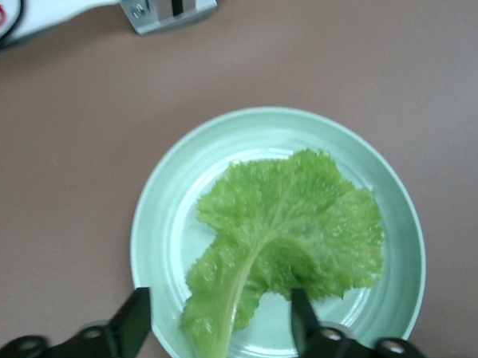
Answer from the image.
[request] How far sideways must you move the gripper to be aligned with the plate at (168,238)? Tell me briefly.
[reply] Just about 39 mm to the left.
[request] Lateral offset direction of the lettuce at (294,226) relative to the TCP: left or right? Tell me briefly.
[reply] Right, that's it.
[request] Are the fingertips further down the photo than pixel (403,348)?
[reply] No.
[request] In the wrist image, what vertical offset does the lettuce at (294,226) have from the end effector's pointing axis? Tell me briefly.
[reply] 36 mm up in the tool frame.
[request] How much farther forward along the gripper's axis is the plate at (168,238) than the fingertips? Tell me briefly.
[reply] Something like 54 mm.
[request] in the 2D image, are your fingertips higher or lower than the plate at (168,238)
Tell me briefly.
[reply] The fingertips are lower in the 2D image.
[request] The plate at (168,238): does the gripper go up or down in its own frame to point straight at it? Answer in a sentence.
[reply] It's up.
